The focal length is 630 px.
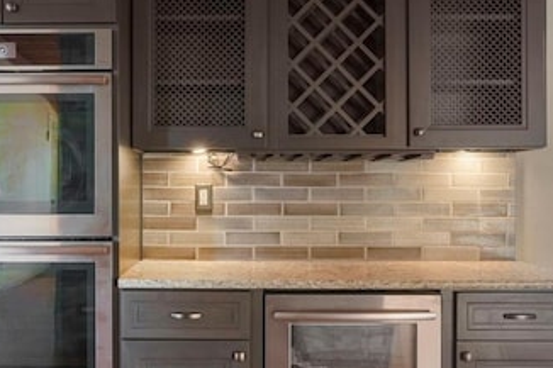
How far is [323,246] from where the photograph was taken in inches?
110

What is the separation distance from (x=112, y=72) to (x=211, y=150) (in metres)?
0.51

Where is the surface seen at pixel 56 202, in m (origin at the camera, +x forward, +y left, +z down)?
(2.15, 0.77, 0.07)

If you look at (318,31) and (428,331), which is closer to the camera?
(428,331)

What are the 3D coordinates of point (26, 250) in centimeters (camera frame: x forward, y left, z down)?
(211, 86, 23)

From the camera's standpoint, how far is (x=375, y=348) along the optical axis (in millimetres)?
2212

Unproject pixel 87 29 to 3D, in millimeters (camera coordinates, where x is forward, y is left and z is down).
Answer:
(2186, 662, -537)

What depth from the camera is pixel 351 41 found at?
2534 mm

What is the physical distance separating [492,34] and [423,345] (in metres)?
1.25

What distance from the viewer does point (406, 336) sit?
2.21 meters

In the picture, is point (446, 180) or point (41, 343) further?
point (446, 180)

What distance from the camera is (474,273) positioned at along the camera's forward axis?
2423 millimetres

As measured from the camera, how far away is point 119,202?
220cm

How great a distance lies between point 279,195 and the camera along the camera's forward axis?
110 inches

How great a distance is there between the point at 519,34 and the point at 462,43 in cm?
22

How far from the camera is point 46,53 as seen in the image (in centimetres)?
217

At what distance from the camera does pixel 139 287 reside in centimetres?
214

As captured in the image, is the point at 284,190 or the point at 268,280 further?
the point at 284,190

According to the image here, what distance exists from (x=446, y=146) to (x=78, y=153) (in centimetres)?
140

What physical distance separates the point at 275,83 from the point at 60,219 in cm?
97

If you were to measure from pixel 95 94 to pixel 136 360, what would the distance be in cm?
93
